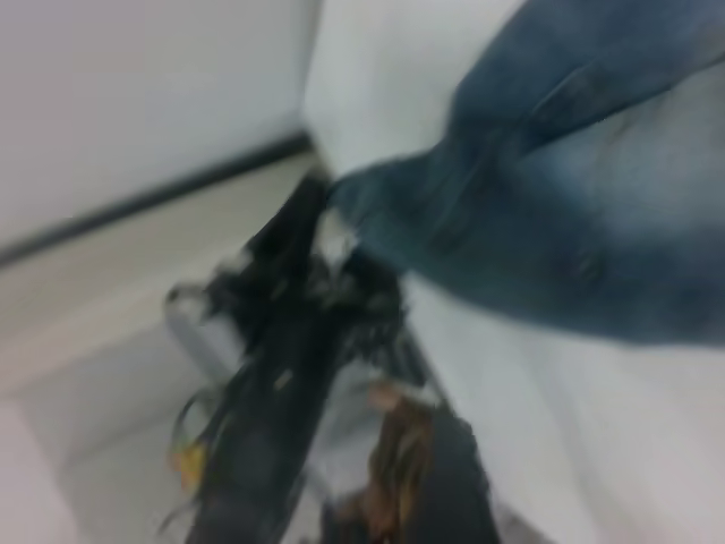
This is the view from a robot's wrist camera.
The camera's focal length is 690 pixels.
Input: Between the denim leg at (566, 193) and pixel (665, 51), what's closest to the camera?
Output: That would be pixel (665, 51).
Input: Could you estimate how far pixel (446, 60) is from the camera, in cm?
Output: About 41.3 cm from the camera.
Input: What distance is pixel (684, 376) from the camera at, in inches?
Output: 13.2 in or so.
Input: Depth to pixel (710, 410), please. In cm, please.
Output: Roughly 32.8 cm from the viewpoint.
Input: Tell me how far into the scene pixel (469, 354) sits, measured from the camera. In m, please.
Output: It's 0.710 m away.
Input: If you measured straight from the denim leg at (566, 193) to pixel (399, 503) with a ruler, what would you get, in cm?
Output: Straight line: 209.1 cm.
